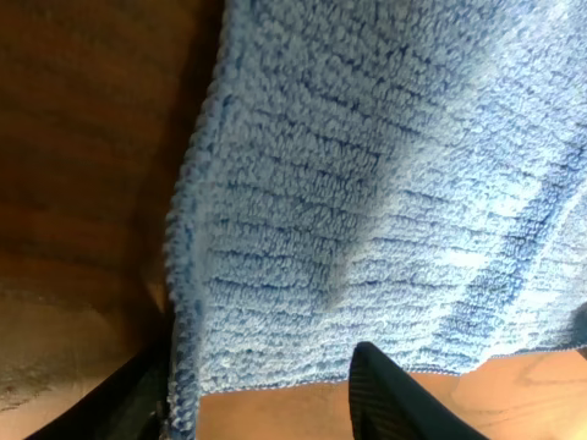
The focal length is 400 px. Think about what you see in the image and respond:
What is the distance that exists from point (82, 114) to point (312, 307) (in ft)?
0.237

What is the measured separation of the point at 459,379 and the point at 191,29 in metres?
0.211

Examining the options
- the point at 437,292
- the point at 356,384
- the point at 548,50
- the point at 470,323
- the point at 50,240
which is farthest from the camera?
the point at 470,323

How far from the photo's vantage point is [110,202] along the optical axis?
70 mm

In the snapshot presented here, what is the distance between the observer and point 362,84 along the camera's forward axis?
85 mm

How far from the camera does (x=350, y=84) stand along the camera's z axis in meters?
0.084

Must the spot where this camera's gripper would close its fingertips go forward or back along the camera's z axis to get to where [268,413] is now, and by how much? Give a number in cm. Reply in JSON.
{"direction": "forward", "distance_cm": 3.5}

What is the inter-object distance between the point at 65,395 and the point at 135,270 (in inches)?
1.35

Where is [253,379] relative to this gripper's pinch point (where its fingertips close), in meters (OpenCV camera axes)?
(-0.001, 0.010, 0.013)

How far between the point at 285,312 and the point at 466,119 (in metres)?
0.070

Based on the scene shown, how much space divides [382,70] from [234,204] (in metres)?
0.043

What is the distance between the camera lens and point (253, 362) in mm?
104

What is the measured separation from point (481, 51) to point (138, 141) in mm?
84

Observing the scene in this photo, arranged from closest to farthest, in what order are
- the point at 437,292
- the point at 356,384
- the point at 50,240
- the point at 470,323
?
the point at 50,240
the point at 356,384
the point at 437,292
the point at 470,323

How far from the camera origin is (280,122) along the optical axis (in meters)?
0.079

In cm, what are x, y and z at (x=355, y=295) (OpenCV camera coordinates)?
(1.7, 2.1, 11.4)

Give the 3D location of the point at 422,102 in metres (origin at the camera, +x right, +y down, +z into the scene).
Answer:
(0.030, -0.028, 0.097)

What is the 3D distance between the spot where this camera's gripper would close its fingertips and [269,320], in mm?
10

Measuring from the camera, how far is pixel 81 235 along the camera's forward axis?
0.070 m

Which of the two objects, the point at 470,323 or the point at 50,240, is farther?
the point at 470,323

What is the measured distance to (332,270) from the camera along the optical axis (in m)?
0.105

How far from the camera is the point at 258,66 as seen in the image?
2.80 inches

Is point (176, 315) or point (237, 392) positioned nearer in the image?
point (176, 315)

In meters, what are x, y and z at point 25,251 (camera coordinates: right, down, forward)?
(-0.047, 0.005, 0.065)

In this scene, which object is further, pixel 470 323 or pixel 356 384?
pixel 470 323

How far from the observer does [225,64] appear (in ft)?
0.222

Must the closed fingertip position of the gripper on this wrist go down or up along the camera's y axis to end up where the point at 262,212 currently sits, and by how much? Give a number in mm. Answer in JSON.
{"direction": "up", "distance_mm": 36}
